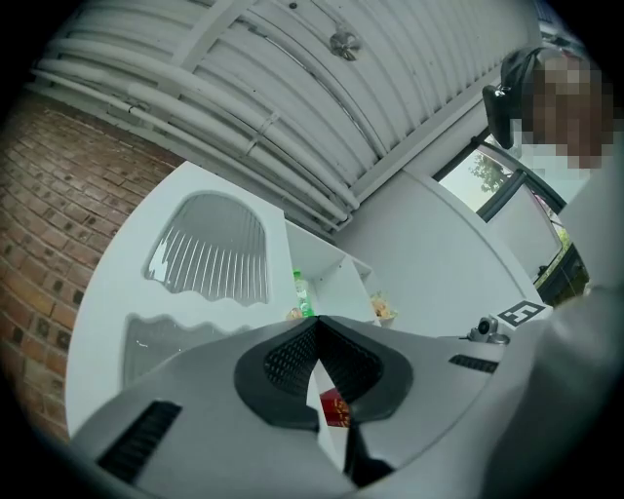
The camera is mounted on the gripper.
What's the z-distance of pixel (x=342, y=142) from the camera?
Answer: 120.3 cm
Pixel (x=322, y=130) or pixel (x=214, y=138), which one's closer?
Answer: Pixel (x=214, y=138)
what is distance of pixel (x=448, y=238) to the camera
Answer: 83.6 cm
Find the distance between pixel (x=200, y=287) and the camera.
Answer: 16.7 cm
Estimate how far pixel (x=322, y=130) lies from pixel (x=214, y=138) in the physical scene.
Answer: 87.0 cm
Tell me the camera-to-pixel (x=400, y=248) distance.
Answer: 109.2 cm
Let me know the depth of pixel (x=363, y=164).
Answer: 140.1 cm
